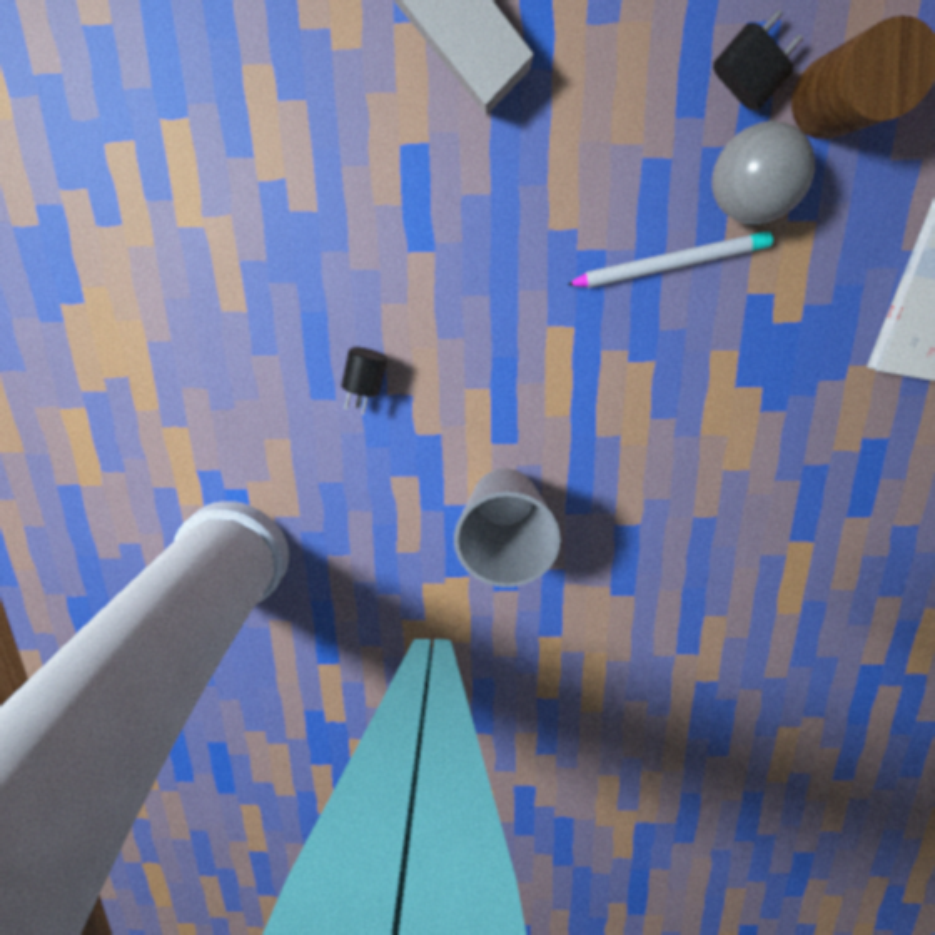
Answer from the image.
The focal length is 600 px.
Say whether the pen is less than 26 in from the pincer tips. Answer in JSON.

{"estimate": true}

How far do I shift left or right to line up with the ball, in inches? Answer in JSON. Count right as positive.

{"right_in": 6.9}

Is the cup leftwards compared to the claw? Answer in JSON.

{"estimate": false}

